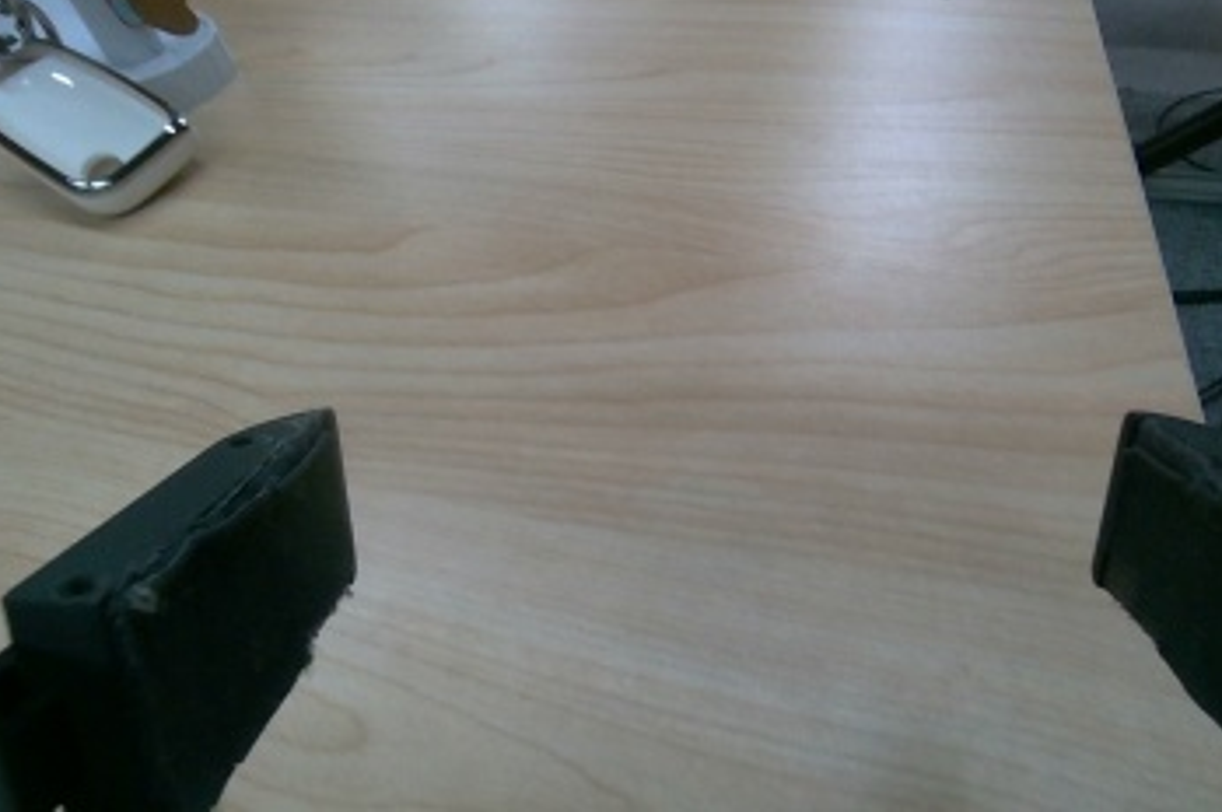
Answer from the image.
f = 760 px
Question: Jaw opening for the white key fob near 92,131?
Answer: approximately 40mm

Question: I'd like the distance from the camera to the white key fob near 92,131.
Answer: approximately 230mm

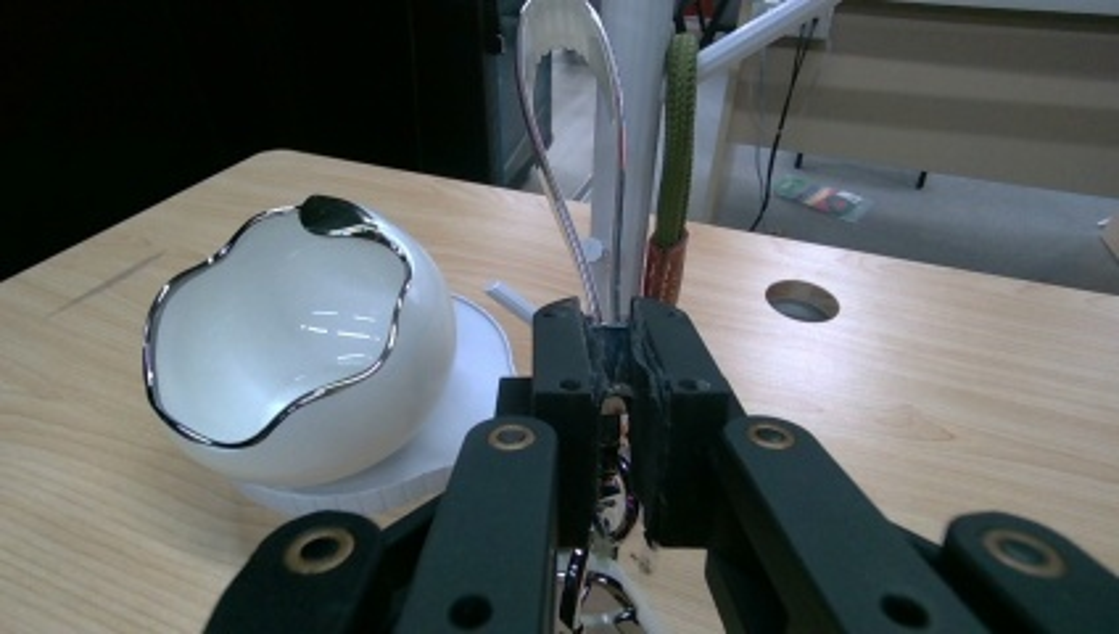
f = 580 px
Question: Jaw opening for the white bowl near 302,328?
Answer: approximately 120mm

Question: I'd like the distance from the camera to the white bowl near 302,328.
Answer: approximately 301mm

